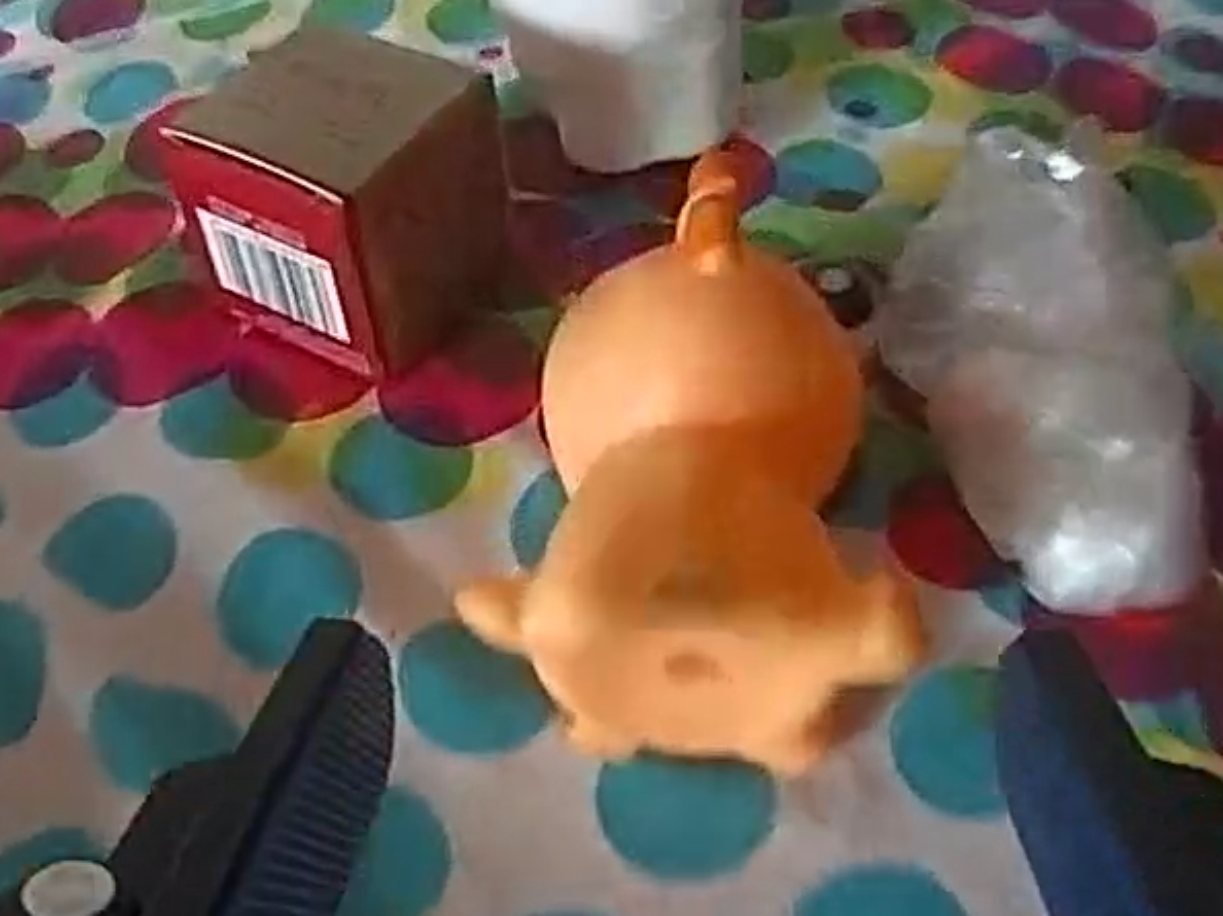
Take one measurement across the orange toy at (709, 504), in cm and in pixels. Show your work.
Real span ~ 6.0 cm
Edge pixels: (535, 668), (857, 367)
Span in the image = sqrt((857 - 535)**2 + (668 - 367)**2) = 441 px
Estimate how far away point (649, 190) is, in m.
0.266
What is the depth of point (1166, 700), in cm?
18.0
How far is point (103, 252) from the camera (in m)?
0.253
